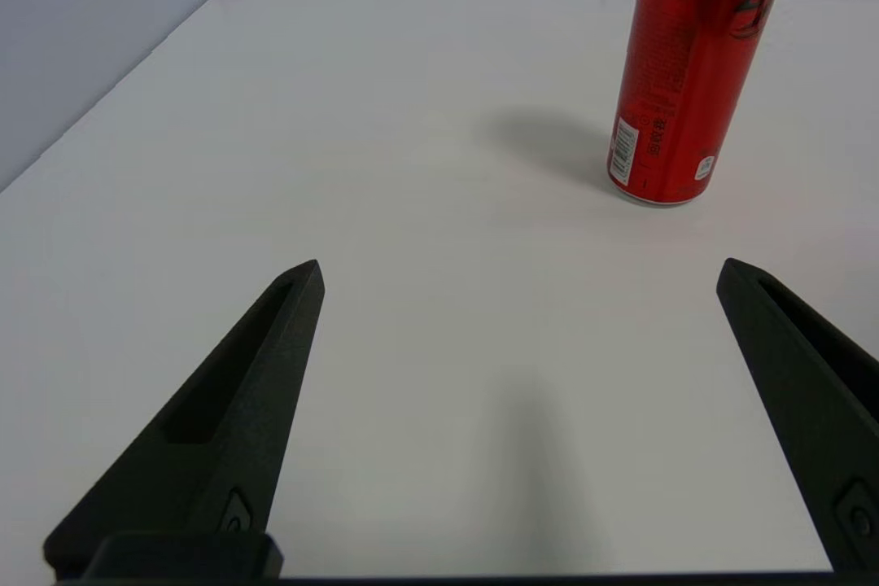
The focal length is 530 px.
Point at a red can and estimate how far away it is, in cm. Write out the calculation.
Position in the image: (680, 98)
Edge pixels: (621, 85), (735, 106)
Size in the image = √((735 - 621)² + (106 - 85)²) = 116 px
Real size ≈ 5.5 cm
Depth = focal length · real size / size in the image = 530 · 5.5 / 116 = 25.1 cm
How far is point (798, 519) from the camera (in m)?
0.17
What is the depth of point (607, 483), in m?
0.18
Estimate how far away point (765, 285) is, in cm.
10.7
